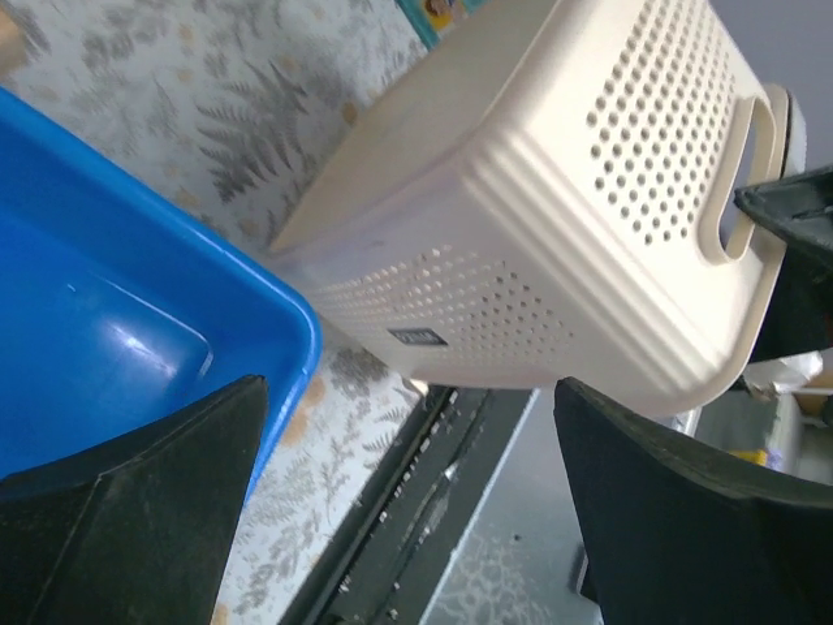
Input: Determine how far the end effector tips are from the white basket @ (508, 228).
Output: ~5 inches
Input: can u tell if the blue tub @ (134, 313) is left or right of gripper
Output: left
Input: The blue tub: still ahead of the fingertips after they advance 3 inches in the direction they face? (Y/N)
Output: Y
